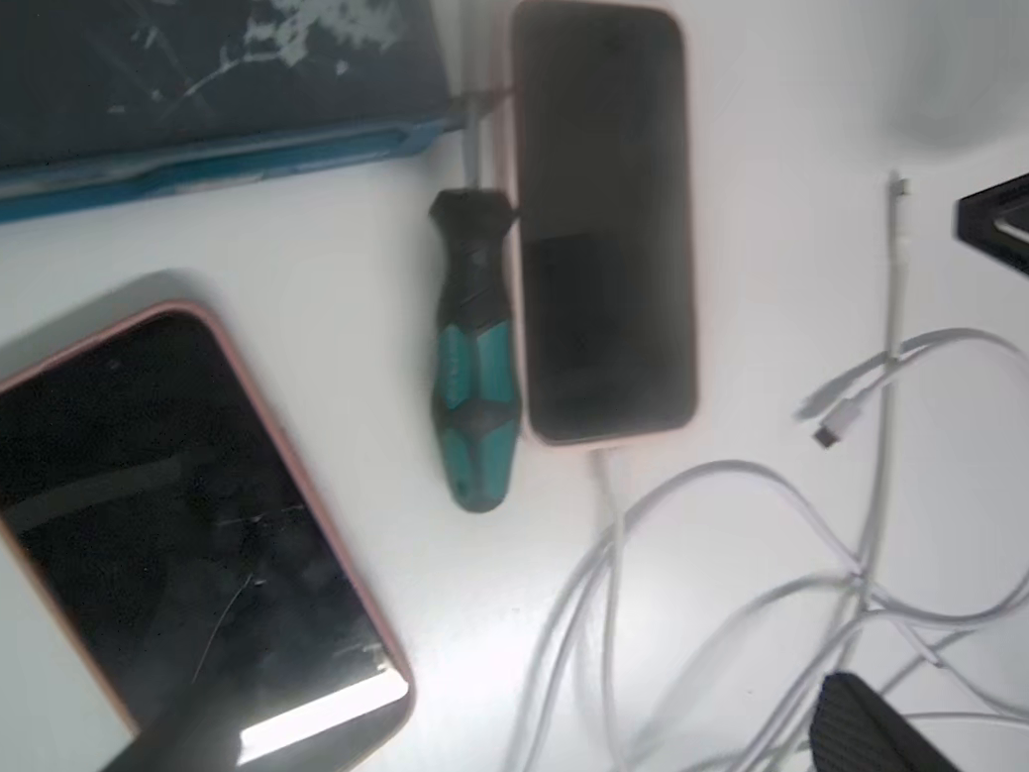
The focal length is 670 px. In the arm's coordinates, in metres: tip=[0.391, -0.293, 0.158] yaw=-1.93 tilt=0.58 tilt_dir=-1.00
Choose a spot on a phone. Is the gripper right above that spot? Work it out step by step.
Phone: at (131, 465)
Spot straight below the gripper: (371, 479)
Error right in the image ≈ -0.070 m
Error up in the image ≈ 0.011 m
Image right, in the arm's axes = (cos(yaw), sin(yaw)) = (cos(-1.93), sin(-1.93)) = (-0.352, -0.936)
Image up, in the arm's axes = (-sin(yaw), cos(yaw)) = (0.936, -0.352)
Move = error right × image right + error up × image up = -0.070 × (-0.352, -0.936) + 0.011 × (0.936, -0.352) = (0.035, 0.062) m
New position = tip + move = (0.391, -0.293) + (0.035, 0.062) = (0.426, -0.231) m
Length of the move = √(0.035² + 0.062²) = 0.071 m
Lined up (within 0.02 m)? 0.071 ≥ 0.02, so no
